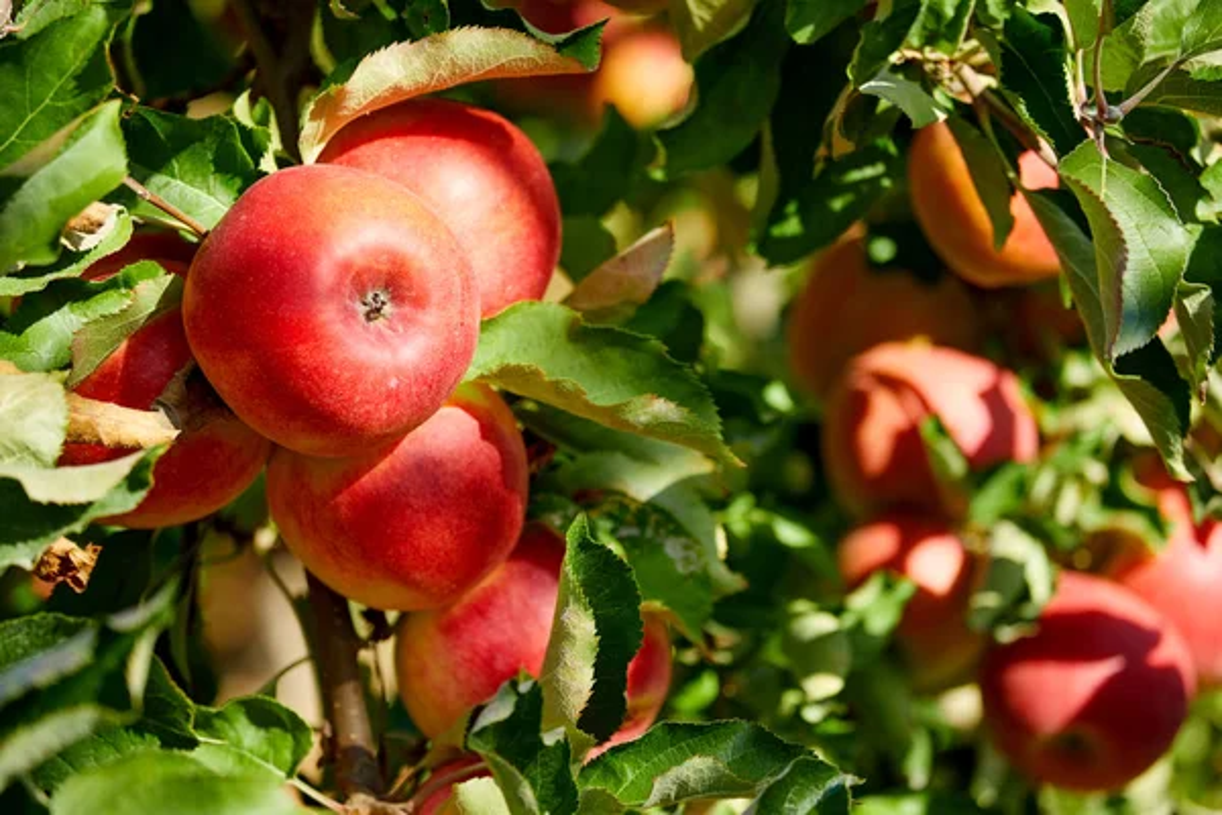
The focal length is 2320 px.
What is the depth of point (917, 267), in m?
0.949
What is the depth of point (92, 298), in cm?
58.3
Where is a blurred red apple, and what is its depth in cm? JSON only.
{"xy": [1088, 687], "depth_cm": 88.5}
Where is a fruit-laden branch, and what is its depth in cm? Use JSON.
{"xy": [343, 693], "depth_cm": 67.8}
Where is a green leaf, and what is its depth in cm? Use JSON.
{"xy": [440, 72], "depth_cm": 61.4}
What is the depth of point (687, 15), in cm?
68.7
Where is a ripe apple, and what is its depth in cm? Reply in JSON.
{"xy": [330, 310], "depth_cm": 57.7}
